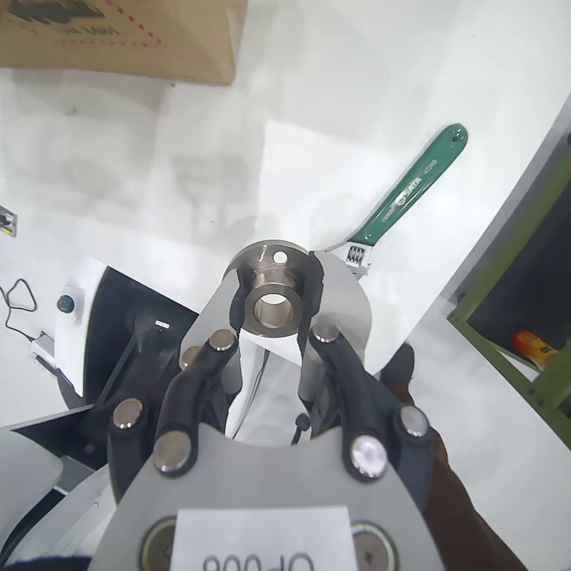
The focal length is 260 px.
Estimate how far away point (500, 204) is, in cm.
19.3
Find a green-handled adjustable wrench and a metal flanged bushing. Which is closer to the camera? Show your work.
Green-handled adjustable wrench: at (448, 145), depth ~ 18.3 cm
Metal flanged bushing: at (270, 266), depth ~ 12.1 cm
Depths: 12.1 < 18.3
Answer: metal flanged bushing
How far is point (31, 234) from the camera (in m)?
1.045
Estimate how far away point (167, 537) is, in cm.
4.6
